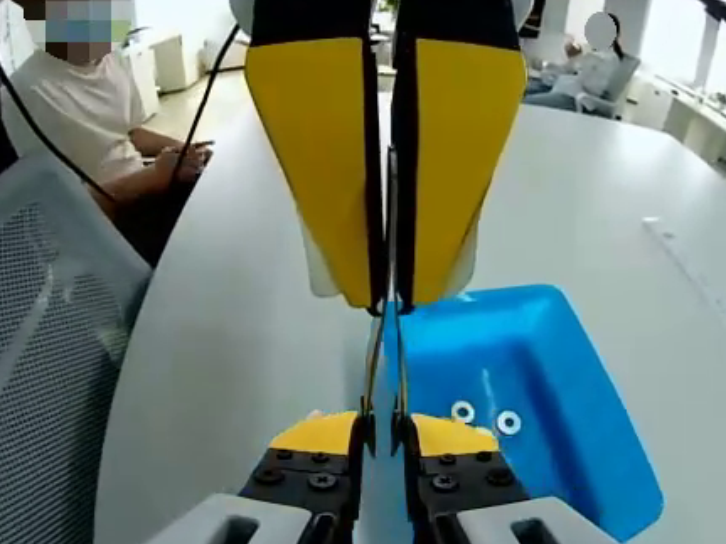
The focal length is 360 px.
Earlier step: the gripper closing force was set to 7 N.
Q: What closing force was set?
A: The gripper closing force was set to 7 N.
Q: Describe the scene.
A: A gripper with yellow and black parts is held over a white table in a bright office. A blue tray holding small white rings sits on the table. People are seated in the background, with their faces obscured, and a mesh chair is at the left.
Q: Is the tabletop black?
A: No, it's white.
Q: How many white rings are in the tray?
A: Two white rings.
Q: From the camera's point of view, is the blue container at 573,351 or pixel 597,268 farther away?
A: Pixel 597,268
